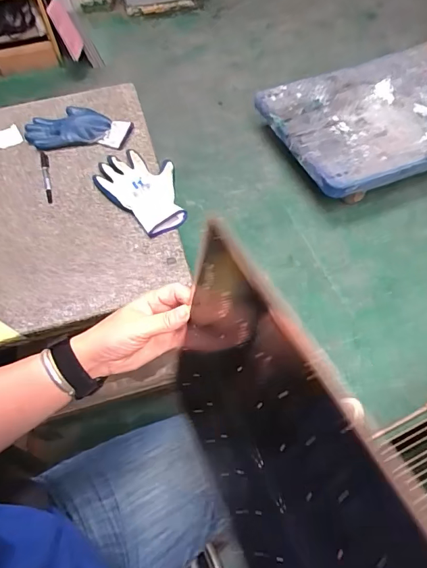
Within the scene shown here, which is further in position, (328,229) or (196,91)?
(196,91)

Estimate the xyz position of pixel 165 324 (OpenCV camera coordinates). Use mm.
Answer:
(-48, 40, 413)

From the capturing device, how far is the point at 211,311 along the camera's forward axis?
17.39 inches

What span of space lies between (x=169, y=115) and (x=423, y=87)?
1004 mm

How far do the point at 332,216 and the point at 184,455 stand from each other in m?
1.084

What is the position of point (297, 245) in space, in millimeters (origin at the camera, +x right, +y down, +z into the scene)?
(272, -123, 1347)

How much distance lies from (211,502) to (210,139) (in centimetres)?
144.2

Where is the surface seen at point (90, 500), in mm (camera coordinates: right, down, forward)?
(-150, 264, 507)

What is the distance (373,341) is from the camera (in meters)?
1.165

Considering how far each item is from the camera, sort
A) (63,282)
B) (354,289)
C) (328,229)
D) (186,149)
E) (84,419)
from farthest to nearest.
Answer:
(186,149) > (328,229) > (354,289) > (84,419) > (63,282)

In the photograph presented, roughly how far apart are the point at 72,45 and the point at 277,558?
2.076 m

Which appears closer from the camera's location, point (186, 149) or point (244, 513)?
point (244, 513)

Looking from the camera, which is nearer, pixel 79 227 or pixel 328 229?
pixel 79 227

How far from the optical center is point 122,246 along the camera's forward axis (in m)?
0.711

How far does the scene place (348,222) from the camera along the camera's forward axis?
140.7 centimetres

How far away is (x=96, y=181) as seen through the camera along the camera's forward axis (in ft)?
2.552

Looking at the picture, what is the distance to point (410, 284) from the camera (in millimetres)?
1249

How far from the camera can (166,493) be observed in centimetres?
52.3

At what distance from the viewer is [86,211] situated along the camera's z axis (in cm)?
76.0

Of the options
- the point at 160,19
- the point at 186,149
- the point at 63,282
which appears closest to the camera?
the point at 63,282

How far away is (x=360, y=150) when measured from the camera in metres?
1.370

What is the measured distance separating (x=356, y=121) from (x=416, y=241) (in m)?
0.470

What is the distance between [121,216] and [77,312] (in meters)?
0.203
